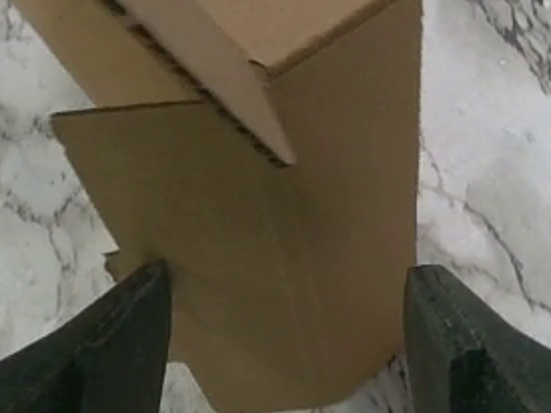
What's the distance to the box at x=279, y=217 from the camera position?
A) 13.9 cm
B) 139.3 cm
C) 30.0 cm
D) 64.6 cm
A
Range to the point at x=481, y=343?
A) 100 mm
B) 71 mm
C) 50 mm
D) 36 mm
A
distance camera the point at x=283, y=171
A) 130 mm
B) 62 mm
A
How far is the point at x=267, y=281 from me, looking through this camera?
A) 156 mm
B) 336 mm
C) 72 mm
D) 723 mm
A
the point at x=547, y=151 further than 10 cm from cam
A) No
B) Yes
B
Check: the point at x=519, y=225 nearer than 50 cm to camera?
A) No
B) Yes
B
